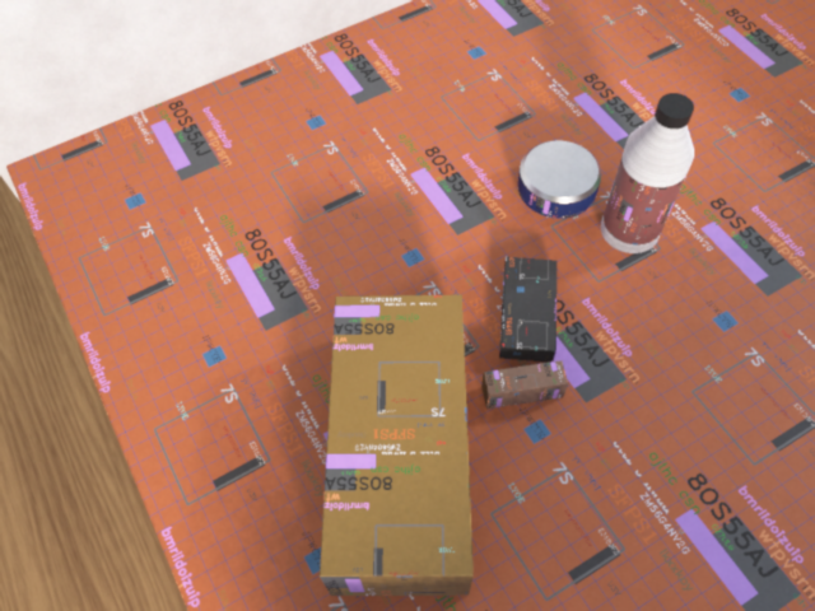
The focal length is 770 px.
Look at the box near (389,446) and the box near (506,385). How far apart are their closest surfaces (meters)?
approx. 0.019 meters
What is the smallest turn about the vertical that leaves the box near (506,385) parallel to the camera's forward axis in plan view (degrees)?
approx. 84°
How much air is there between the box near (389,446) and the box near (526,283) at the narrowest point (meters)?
approx. 0.037 meters
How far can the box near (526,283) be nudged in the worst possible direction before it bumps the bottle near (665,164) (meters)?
approx. 0.069 meters
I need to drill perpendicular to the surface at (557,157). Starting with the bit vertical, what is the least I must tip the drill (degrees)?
approx. 0°
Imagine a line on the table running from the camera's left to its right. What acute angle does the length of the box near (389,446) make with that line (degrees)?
approx. 90°
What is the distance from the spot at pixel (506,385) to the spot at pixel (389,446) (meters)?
approx. 0.132 meters
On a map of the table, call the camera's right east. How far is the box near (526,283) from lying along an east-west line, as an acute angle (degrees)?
approx. 84°
